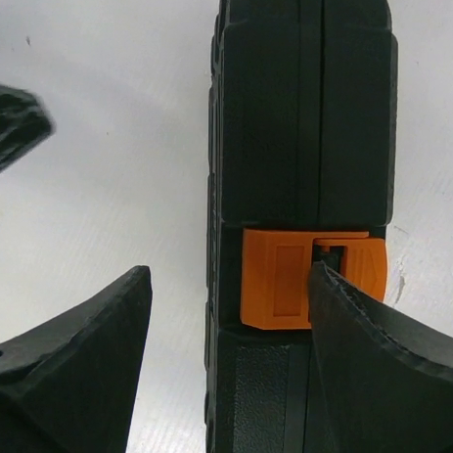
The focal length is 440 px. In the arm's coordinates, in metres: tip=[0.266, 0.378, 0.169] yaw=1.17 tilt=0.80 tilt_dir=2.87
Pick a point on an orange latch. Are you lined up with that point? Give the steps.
Orange latch: at (279, 251)
Where the gripper would land if it went straight down: (228, 266)
Gap right in the image ~ 0.018 m
Gap up in the image ~ 0.006 m
Image right, in the arm's axes = (cos(yaw), sin(yaw)) = (cos(1.17), sin(1.17)) = (0.390, 0.921)
Image up, in the arm's axes = (-sin(yaw), cos(yaw)) = (-0.921, 0.390)
Move = gap right * image right + gap up * image up = 0.018 * (0.390, 0.921) + 0.006 * (-0.921, 0.390) = (0.001, 0.019) m
Target = tip + move = (0.266, 0.378) + (0.001, 0.019) = (0.267, 0.397) m
Length of the move = sqrt(0.001**2 + 0.019**2) = 0.019 m
Lined up (within 0.02 m)? 0.019 < 0.02, so yes
